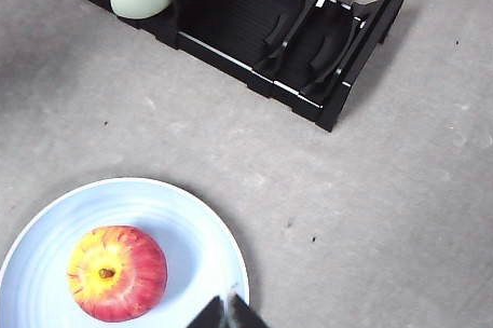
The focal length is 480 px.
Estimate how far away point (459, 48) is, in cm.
46.5
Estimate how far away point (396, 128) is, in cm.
44.5
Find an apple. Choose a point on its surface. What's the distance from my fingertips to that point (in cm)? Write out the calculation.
Where the fingertips would meet: at (228, 308), depth ≈ 13.4 cm
Apple: at (118, 264), depth ≈ 35.6 cm
Ahead = object depth − fingertip depth = 35.6 − 13.4 = 22.2 cm
Right of the fingertips ≈ -8.1 cm
Down from the fingertips ≈ 1.1 cm
Total distance = √(ahead² + right² + down²) = √(22.2² + (-8.1)² + 1.1²) = 23.7 cm
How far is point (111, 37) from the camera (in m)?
0.474
